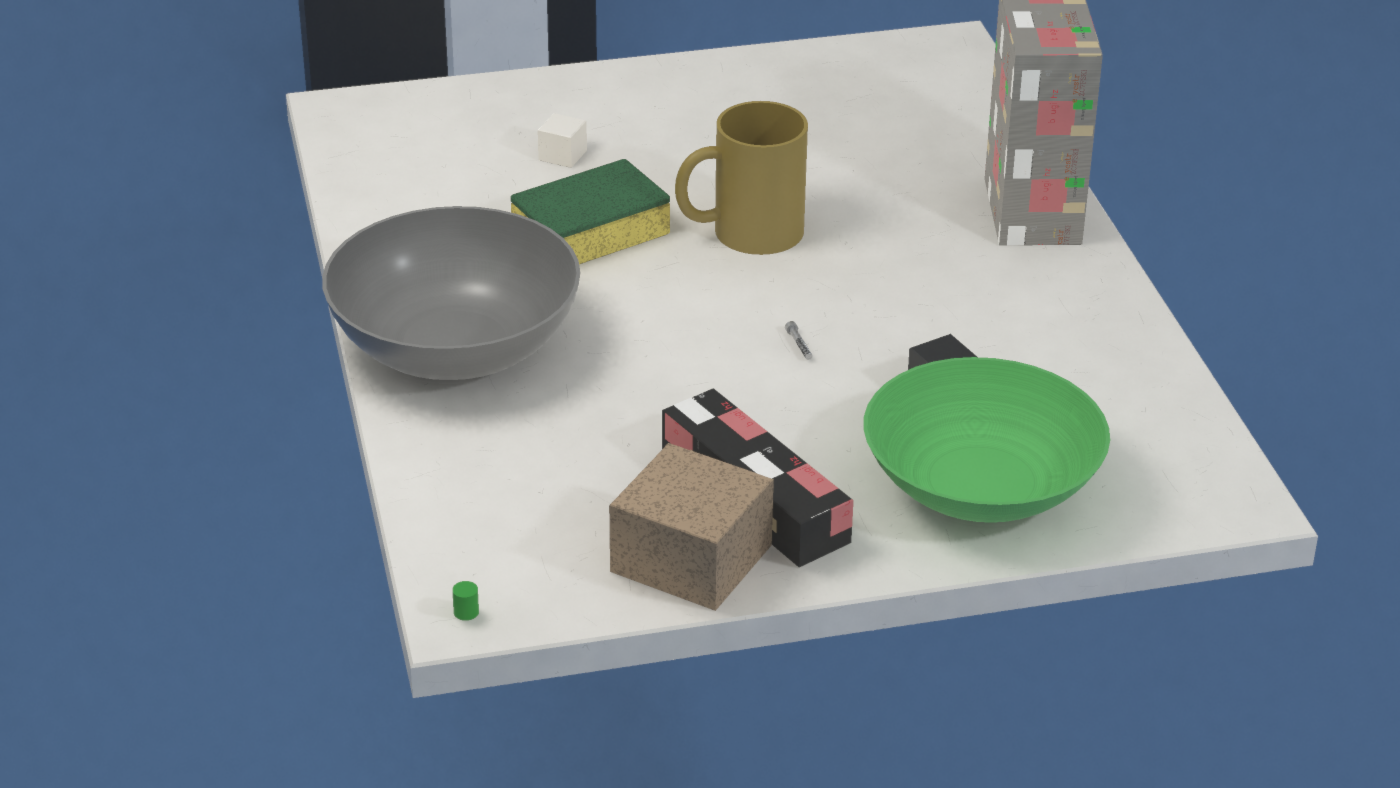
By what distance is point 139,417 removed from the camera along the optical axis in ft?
10.337

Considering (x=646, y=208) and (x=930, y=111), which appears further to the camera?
(x=930, y=111)

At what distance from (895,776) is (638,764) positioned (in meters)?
0.253

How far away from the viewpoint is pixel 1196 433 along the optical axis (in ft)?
6.517

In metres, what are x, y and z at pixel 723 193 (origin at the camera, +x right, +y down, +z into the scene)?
(0.019, -0.158, 2.158)

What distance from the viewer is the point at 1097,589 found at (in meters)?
1.876

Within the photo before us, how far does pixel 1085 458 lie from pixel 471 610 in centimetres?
44.6

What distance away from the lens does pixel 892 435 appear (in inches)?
76.46

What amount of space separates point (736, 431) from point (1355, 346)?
61.78 inches

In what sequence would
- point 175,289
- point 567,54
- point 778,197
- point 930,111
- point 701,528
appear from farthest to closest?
1. point 567,54
2. point 175,289
3. point 930,111
4. point 778,197
5. point 701,528

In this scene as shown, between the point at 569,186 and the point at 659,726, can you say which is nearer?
the point at 569,186

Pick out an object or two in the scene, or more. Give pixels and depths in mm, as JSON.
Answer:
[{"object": "cap", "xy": [465, 600], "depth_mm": 1801}]

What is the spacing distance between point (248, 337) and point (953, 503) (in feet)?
5.281

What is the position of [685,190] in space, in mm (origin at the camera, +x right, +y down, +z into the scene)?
(-11, -160, 2147)

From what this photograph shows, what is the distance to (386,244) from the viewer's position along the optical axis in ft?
6.879

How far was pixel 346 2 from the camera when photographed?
3.565m

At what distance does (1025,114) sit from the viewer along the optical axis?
2115 mm

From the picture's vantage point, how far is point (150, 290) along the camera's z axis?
132.38 inches
